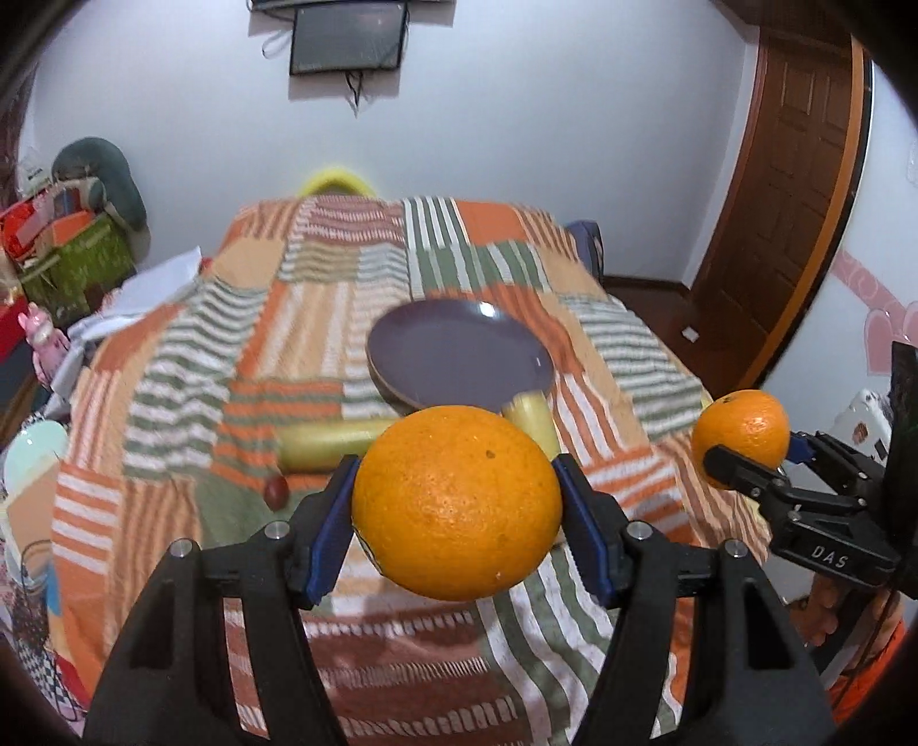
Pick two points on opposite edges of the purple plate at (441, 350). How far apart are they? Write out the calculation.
Real size ≈ 19.4 cm
Edges: (367, 350), (550, 359)
Size in pixels = √((550 - 367)² + (359 - 350)²) = 183 px
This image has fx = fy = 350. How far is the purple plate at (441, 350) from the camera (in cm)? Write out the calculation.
Depth = focal length · real size / size in pixels = 350 · 19.4 / 183 = 37.1 cm
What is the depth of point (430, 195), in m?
1.320
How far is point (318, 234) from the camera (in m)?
0.513
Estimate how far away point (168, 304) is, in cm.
37.6
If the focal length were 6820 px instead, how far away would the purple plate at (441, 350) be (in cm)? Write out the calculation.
Depth = focal length · real size / size in pixels = 6820 · 19.4 / 183 = 723.0 cm
